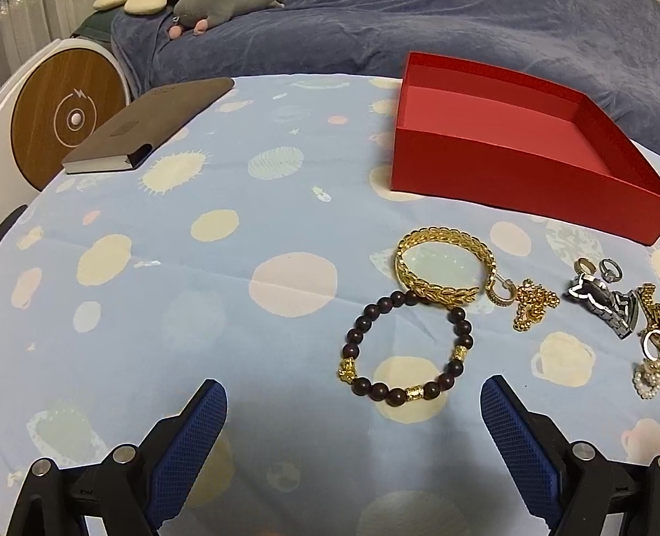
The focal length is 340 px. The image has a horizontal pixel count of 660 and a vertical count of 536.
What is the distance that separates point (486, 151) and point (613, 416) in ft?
0.57

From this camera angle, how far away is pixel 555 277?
176mm

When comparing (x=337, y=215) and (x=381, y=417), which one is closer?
(x=381, y=417)

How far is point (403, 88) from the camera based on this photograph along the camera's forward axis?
25.2cm

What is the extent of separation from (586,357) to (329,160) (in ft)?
0.75

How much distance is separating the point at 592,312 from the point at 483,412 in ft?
0.40

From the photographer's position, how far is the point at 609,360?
13.6cm

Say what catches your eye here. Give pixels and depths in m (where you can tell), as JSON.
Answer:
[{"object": "empty red box", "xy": [527, 144], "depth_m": 0.283}, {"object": "dark bead bracelet", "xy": [405, 351]}, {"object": "gold bangle", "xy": [443, 266]}, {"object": "gold chain", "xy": [533, 302]}, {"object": "wooden disc", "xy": [70, 117]}, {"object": "brown notebook", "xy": [146, 125], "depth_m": 0.321}]

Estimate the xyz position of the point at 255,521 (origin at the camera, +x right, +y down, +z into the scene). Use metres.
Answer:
(-0.032, 0.100, 0.105)

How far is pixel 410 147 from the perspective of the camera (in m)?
0.20

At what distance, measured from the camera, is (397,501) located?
0.355 feet

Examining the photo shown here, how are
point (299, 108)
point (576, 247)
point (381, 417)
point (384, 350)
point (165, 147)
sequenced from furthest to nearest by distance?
1. point (299, 108)
2. point (165, 147)
3. point (576, 247)
4. point (384, 350)
5. point (381, 417)

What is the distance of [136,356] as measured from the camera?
0.16 metres

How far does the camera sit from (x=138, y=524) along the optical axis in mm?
43

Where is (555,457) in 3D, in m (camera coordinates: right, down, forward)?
(0.054, 0.046, 0.059)

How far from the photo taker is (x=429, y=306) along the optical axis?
0.17 m

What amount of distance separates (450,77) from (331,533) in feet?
1.46

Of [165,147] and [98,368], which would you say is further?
[165,147]
